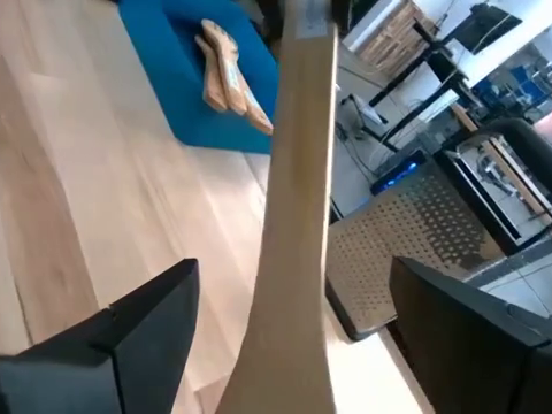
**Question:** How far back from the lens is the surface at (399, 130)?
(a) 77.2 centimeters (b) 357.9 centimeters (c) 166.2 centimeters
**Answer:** b

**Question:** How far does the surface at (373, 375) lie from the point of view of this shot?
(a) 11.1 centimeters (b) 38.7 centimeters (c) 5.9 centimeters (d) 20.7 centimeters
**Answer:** b

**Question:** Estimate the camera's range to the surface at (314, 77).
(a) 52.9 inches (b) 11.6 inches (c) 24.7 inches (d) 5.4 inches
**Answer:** d

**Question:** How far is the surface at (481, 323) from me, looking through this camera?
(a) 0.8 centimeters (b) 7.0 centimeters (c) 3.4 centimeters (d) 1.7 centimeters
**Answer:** b

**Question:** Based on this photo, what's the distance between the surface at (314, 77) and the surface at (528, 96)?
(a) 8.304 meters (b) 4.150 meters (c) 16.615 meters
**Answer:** b

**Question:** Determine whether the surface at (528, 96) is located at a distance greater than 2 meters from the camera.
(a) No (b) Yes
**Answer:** b

